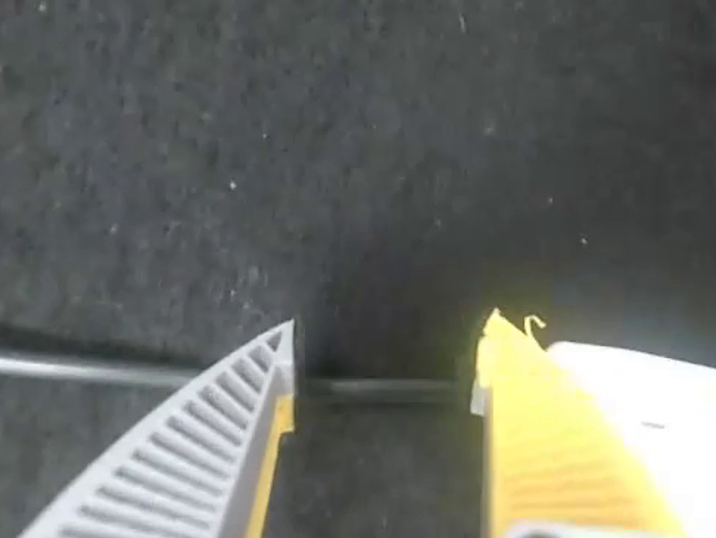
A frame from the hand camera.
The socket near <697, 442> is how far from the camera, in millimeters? Roughly 135 mm.
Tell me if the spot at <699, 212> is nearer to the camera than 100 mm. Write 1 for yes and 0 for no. 0
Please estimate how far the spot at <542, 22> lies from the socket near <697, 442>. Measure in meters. Roughly 0.088 m.
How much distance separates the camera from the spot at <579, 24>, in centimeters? Roughly 12.4 cm.
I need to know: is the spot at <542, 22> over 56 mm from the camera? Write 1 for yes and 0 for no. 1
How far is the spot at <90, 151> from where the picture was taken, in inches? Roughly 4.8 in.
